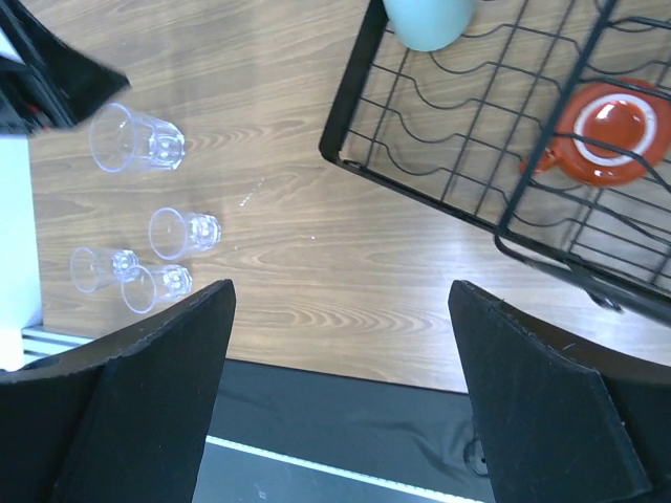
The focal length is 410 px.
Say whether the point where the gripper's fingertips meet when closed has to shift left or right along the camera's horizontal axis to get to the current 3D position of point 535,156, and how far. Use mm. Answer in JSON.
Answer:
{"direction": "right", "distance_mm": 164}

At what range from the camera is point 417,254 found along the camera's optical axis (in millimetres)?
451

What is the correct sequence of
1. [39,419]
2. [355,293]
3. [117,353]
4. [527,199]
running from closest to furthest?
[39,419]
[117,353]
[527,199]
[355,293]

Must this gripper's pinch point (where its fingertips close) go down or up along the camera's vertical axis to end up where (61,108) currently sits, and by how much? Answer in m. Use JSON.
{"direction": "up", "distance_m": 0.135}

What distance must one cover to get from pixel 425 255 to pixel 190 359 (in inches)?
14.33

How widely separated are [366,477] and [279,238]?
1.025 feet

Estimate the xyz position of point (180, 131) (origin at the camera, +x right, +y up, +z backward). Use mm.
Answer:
(-225, 185, -571)

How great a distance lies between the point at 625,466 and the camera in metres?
0.06

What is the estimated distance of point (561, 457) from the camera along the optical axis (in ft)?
0.26

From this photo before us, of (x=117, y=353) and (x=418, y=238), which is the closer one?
(x=117, y=353)

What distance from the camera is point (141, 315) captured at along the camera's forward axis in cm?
63.8

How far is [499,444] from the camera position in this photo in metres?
0.11

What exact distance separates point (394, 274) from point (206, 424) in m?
0.36

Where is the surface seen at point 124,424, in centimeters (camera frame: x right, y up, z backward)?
(-4.1, -3.0, -7.6)

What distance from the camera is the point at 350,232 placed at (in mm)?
481

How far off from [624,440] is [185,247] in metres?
0.58

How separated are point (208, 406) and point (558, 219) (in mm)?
360

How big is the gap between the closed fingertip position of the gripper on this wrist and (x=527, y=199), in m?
0.31

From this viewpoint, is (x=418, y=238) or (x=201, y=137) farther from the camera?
(x=201, y=137)

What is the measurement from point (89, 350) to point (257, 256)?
1.496 feet

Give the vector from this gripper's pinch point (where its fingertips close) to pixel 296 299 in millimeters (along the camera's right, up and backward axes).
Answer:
(-55, -30, -370)

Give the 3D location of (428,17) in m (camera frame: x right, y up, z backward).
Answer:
(0.075, 0.209, -0.342)

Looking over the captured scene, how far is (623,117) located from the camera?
0.956 ft

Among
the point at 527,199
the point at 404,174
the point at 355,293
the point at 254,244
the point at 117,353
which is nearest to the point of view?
the point at 117,353

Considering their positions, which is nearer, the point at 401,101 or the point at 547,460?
the point at 547,460

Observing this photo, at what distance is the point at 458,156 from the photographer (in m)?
0.41

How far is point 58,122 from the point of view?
31.6 centimetres
